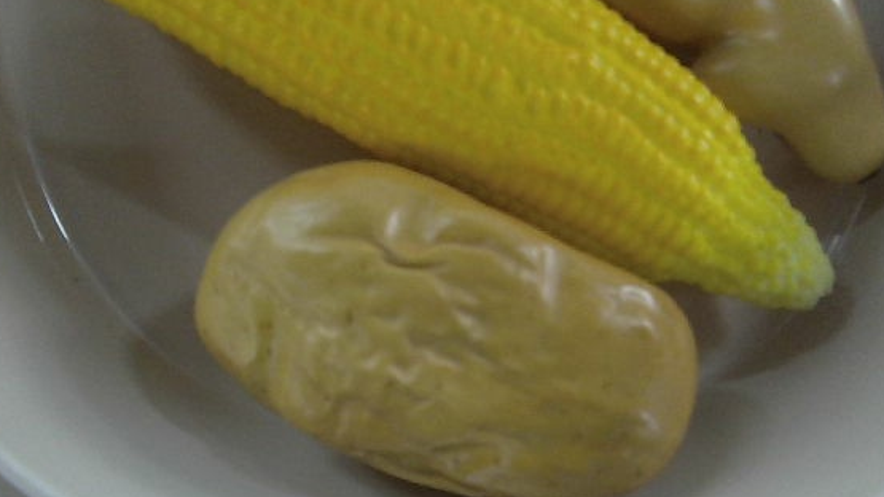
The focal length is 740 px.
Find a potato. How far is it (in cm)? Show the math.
Position in the image: (467, 354)
Endpoints: (221, 234), (672, 453)
Size in pixels = sqrt((672 - 221)^2 + (453 - 234)^2) = 501 px
Actual size ≈ 9.4 cm
Depth = focal length * actual size / size in pixels = 740 * 9.4 / 501 = 13.9 cm
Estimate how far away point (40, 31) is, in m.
0.167
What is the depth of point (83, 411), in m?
0.148
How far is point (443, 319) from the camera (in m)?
0.130
